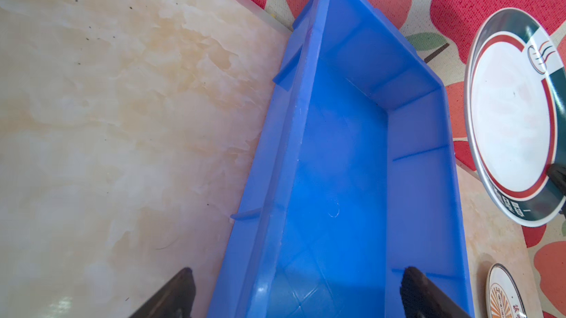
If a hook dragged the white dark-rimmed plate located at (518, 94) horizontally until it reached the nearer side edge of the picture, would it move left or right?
right

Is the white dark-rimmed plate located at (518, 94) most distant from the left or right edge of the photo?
left

